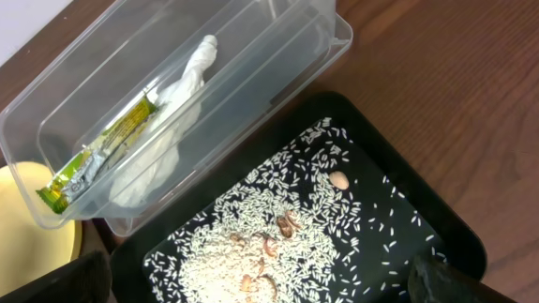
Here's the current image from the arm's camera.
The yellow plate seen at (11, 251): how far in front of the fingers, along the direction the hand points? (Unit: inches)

8.3 in.

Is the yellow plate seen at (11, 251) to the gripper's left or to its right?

Left.

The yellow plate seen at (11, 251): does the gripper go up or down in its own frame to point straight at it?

Down.

